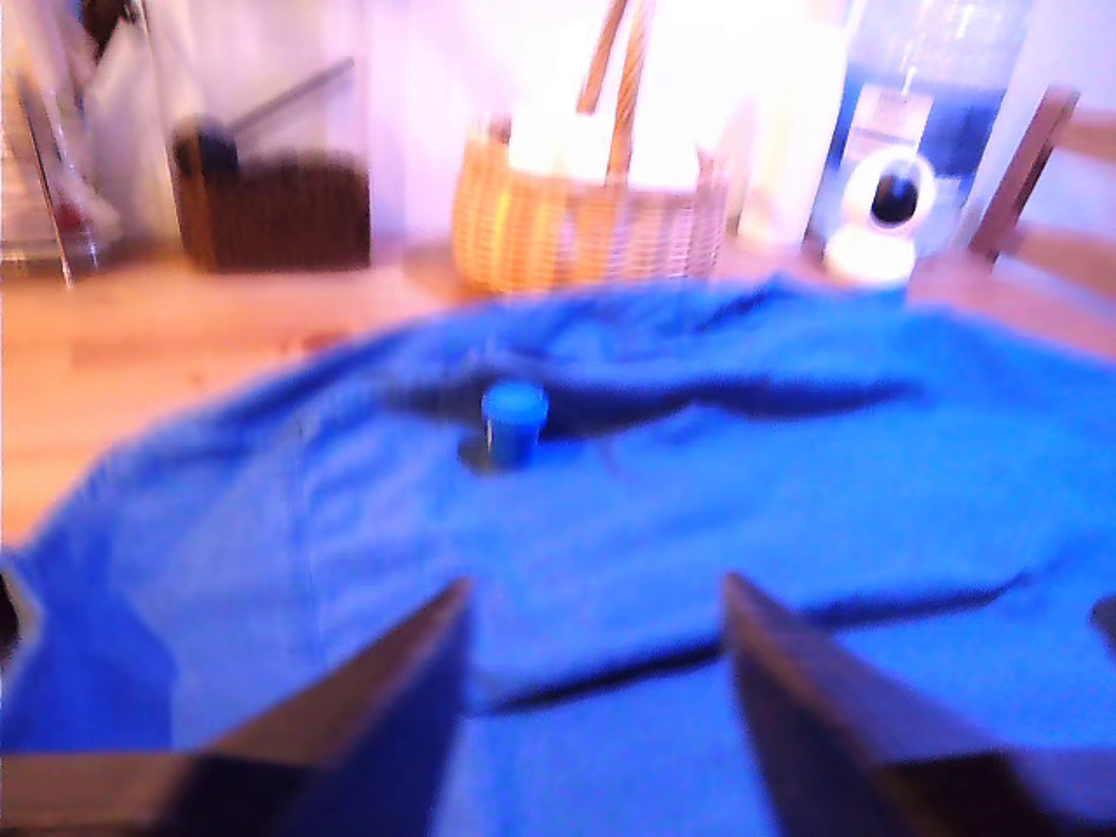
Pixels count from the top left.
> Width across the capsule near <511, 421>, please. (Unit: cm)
3.4 cm
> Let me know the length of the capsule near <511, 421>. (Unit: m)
0.049 m
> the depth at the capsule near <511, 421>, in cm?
41.9 cm
